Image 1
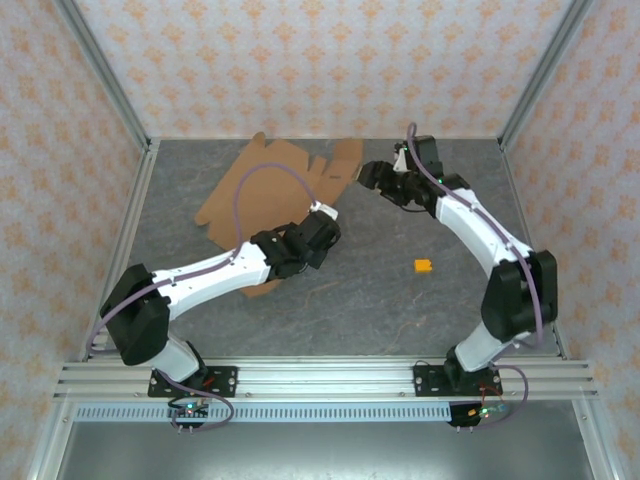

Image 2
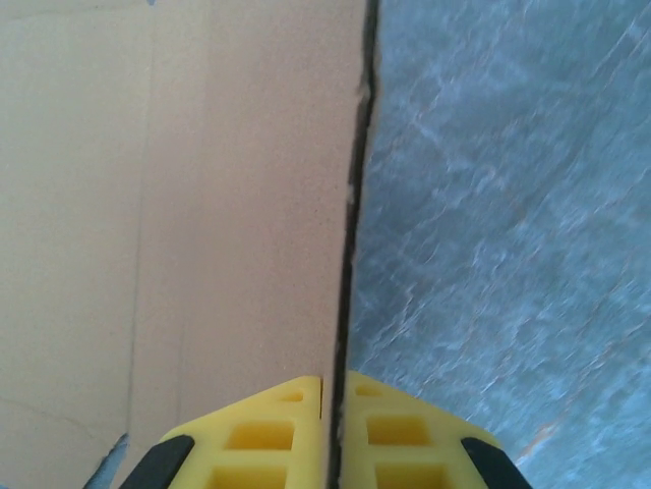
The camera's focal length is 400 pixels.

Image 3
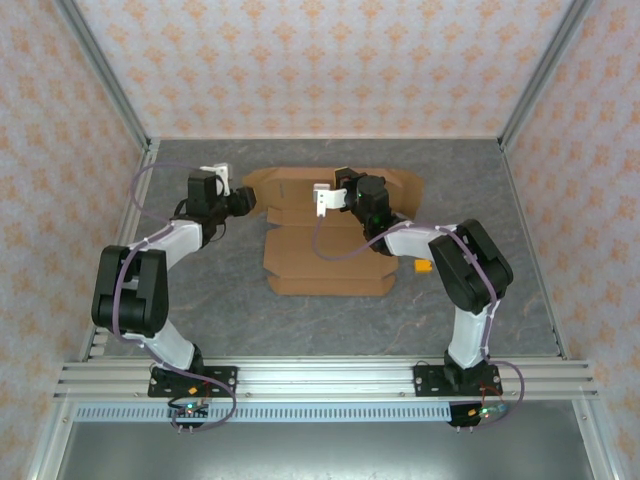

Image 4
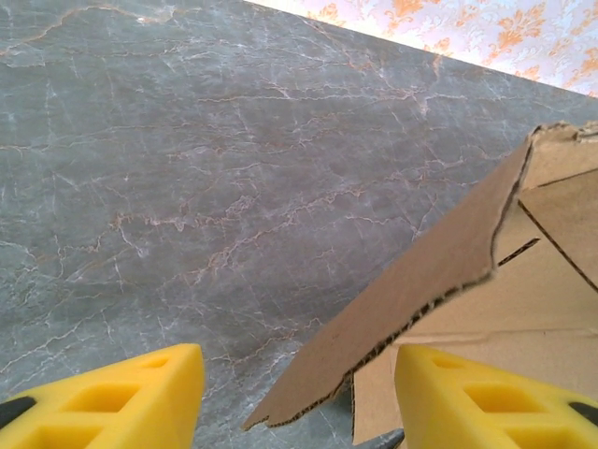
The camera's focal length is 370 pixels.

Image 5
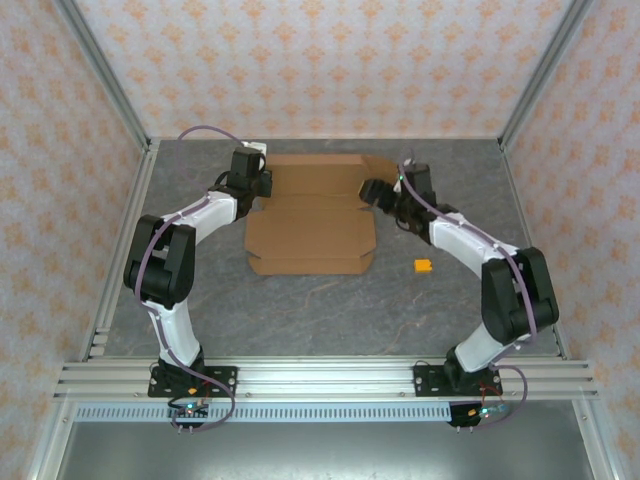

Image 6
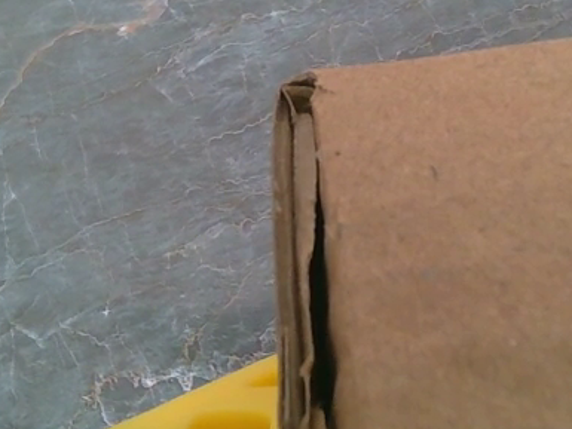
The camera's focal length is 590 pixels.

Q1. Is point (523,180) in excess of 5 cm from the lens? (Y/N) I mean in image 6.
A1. Y

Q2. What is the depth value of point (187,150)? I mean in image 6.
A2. That's 24.8 cm.

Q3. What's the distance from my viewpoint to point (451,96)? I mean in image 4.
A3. Looks like 36.3 cm.

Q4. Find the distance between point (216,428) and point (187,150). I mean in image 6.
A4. Straight line: 18.5 cm.

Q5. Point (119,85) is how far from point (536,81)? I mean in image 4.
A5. ~46.2 cm

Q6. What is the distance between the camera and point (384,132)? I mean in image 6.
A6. It's 7.1 cm away.

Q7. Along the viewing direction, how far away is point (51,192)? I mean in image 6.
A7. It's about 25.0 cm away.

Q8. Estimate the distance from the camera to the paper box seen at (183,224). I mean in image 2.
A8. Around 28.2 cm.

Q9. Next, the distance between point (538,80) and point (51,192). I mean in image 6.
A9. Around 22.0 cm.

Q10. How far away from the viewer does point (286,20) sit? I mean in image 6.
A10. Roughly 26.7 cm from the viewpoint.

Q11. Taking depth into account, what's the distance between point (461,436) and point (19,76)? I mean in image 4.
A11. Approximately 27.4 cm.

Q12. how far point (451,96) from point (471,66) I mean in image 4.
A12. Somewhere around 7.3 cm.

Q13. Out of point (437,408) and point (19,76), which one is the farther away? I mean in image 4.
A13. Point (19,76) lies farther out.

